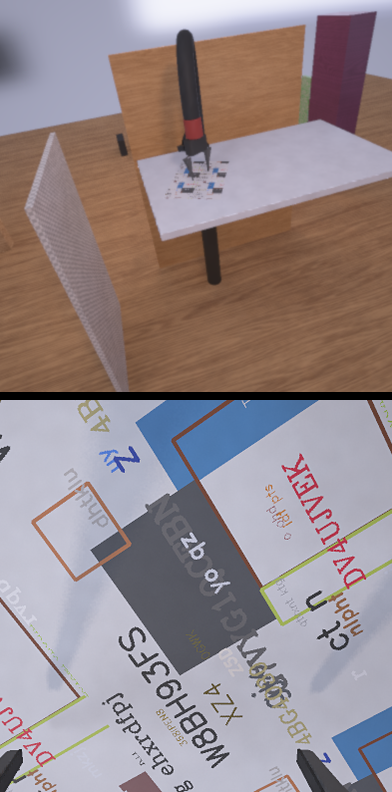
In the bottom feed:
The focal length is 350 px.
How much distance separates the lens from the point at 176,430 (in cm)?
9.4

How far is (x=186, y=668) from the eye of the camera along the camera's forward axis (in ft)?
0.374

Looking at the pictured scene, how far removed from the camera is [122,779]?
0.124m

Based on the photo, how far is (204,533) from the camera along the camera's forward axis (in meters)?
0.102

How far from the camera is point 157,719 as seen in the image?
11.9cm

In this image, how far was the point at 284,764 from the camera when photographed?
0.127 m

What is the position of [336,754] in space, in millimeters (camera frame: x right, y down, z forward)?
(49, 56, 127)

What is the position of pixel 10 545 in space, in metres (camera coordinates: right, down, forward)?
(-0.055, -0.015, 0.099)

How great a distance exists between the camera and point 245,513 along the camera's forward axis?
0.333 feet

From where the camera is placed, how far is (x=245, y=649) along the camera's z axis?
0.114m

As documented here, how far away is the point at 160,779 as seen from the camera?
0.125 metres

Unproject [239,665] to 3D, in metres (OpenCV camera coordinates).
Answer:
(0.014, 0.023, 0.115)
